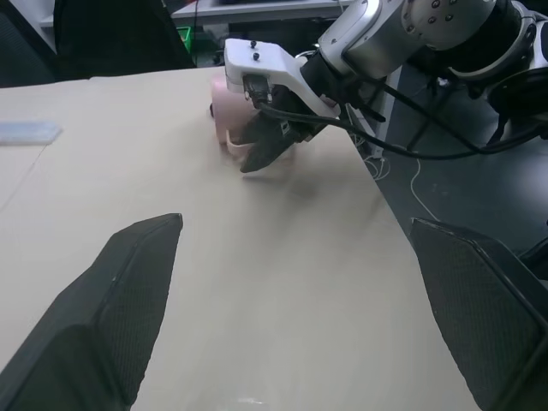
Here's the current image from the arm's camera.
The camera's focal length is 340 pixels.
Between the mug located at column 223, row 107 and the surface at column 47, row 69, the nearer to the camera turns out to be the mug located at column 223, row 107.
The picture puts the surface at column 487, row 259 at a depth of 70 millimeters.
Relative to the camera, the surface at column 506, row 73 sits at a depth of 283 millimeters.
